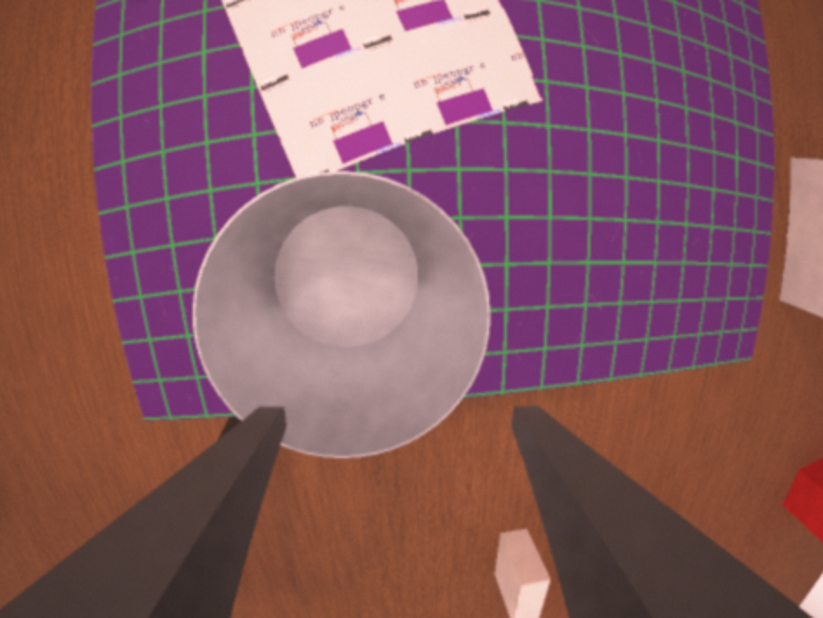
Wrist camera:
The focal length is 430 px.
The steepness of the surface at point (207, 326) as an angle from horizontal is 86 degrees.
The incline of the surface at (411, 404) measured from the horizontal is 84 degrees.
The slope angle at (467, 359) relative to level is 86 degrees.
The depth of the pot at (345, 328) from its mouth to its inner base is 12.9 centimeters.
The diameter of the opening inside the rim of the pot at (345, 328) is 15.0 centimeters.
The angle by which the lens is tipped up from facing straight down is 17 degrees.
